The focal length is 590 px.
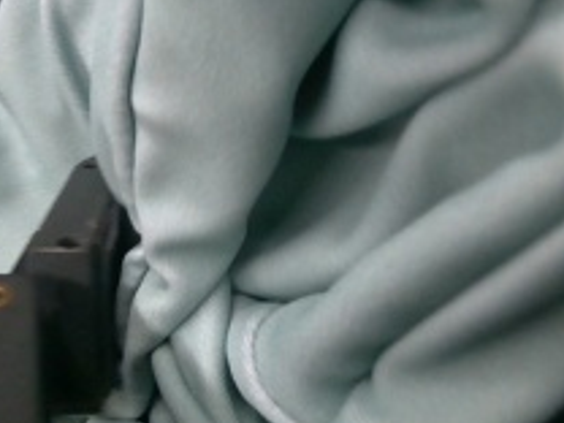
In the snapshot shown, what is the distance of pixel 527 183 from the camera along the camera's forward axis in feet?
0.174

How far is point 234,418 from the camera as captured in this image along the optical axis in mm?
75

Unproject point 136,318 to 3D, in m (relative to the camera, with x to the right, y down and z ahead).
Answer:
(-0.020, 0.014, 0.079)

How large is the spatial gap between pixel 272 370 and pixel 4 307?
0.107 feet

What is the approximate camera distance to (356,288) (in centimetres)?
6.4

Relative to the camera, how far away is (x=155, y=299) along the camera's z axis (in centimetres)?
7.7

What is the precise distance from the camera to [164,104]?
0.067 metres

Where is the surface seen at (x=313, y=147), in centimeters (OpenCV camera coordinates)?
(0.3, -0.7, 7.0)

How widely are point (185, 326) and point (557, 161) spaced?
0.048 m

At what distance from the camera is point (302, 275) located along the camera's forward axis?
0.072 metres

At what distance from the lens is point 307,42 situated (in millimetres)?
61

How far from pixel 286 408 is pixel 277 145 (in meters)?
0.031

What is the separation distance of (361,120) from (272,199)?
16mm

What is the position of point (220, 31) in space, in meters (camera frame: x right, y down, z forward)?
(-0.007, -0.019, 0.062)

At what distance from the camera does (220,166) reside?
6.8 cm

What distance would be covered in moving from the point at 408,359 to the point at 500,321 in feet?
0.033

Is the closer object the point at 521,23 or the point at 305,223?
the point at 521,23

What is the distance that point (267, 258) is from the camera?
0.243ft

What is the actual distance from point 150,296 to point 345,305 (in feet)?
0.089
